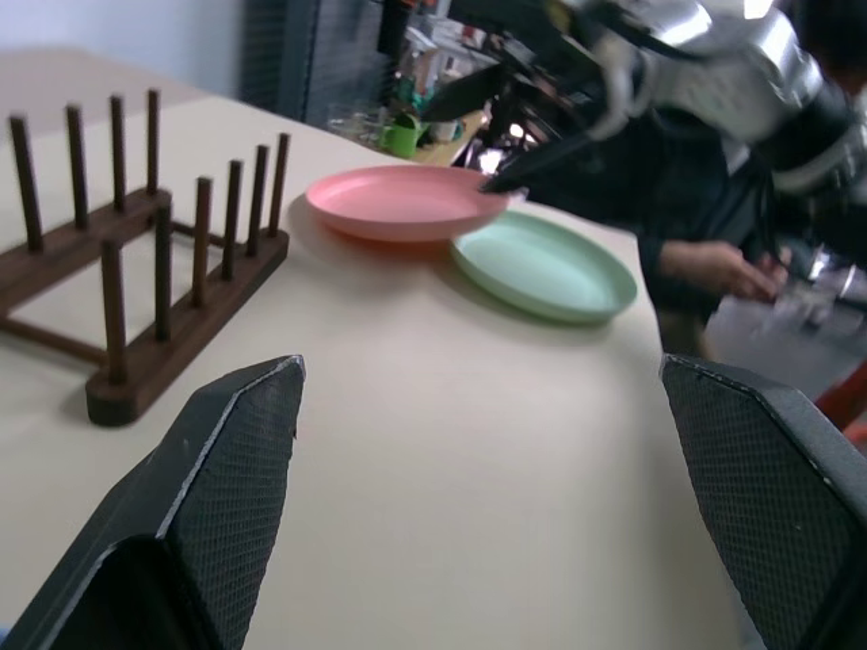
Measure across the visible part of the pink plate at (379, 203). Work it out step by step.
True size ≈ 17.0 cm
Edge pixels: (310, 203), (507, 203)
Size in pixels = 507 − 310 = 197 px
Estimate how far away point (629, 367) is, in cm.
40.5
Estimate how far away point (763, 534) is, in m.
0.072
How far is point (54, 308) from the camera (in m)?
0.299
